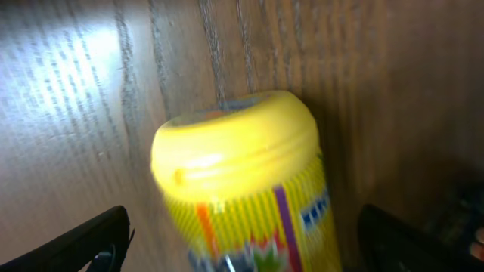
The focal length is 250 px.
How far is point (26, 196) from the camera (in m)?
0.131
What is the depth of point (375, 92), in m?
0.112
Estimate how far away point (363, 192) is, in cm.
12.5
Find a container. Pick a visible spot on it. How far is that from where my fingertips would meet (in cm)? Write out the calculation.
Where the fingertips would meet: at (239, 224), depth: about 9.5 cm
Container: at (237, 156), depth: about 6.4 cm
Forward = object depth - fingertip depth = 6.4 - 9.5 = -3.1 cm
Right of the fingertips: about 0.0 cm
Down from the fingertips: about -2.9 cm
Distance = sqrt(forward^2 + right^2 + down^2) = sqrt((-3.1)^2 + 0.0^2 + (-2.9)^2) = 4.2 cm
